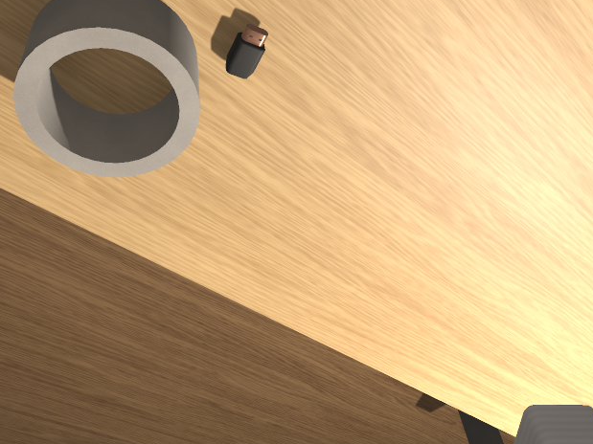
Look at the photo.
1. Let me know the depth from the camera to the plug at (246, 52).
370 mm
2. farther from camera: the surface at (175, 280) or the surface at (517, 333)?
The surface at (175, 280)
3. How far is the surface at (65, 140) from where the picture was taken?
362 mm
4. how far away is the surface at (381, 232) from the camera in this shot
520 mm
